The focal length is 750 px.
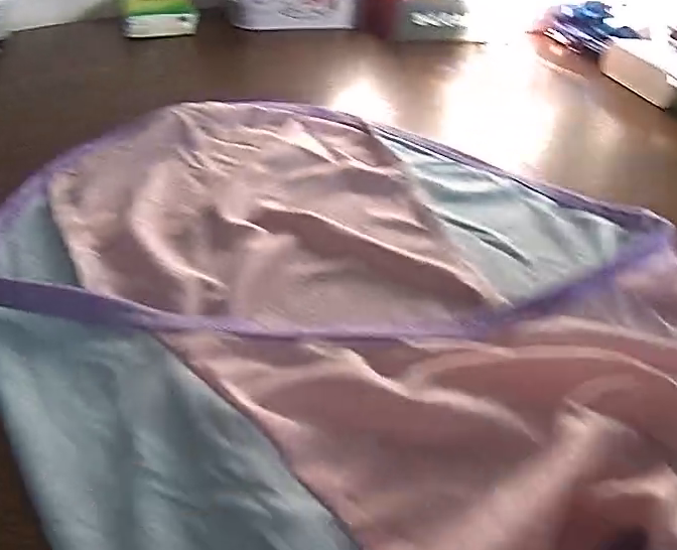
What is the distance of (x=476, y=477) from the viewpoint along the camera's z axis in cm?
22.0

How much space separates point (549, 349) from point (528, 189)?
131 mm

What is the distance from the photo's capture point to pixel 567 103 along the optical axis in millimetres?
479

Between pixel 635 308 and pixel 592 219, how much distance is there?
71 mm

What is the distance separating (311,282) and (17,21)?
0.415 metres

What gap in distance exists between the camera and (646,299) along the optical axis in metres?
0.305

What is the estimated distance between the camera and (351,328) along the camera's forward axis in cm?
27.0

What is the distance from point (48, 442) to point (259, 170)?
0.188m

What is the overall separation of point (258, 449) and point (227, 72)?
314 mm

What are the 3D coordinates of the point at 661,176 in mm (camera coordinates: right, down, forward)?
(184, -62, 407)

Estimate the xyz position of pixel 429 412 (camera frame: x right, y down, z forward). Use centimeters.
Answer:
(3.0, 4.5, 24.3)

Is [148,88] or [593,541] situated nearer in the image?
[593,541]

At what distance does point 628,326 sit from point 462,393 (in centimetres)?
8.5

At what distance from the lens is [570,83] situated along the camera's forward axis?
1.689 ft

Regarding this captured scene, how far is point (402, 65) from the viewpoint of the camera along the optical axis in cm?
50.0

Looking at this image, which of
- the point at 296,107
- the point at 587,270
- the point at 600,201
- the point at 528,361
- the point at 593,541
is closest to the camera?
the point at 593,541

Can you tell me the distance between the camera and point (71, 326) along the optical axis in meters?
0.266

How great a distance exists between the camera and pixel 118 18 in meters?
0.558

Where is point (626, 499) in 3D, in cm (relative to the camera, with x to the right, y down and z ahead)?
(8.3, 6.5, 20.2)

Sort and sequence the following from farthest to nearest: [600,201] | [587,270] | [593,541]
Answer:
[600,201], [587,270], [593,541]

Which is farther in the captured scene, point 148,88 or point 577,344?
point 148,88

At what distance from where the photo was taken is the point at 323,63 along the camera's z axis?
0.493 m

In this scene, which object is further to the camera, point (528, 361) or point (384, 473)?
point (528, 361)
